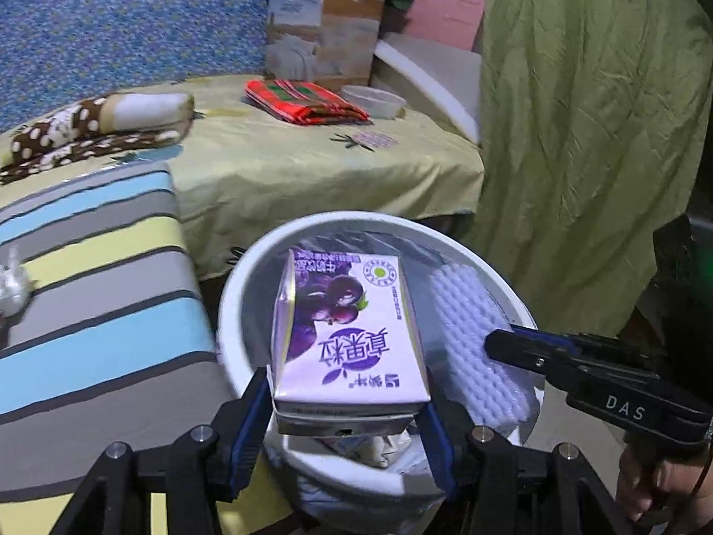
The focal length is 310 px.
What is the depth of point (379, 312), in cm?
11.1
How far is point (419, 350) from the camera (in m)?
0.103
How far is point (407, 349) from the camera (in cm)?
10.2
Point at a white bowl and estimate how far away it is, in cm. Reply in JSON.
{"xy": [304, 454], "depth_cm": 13.0}
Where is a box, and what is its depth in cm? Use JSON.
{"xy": [346, 368], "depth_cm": 9.4}
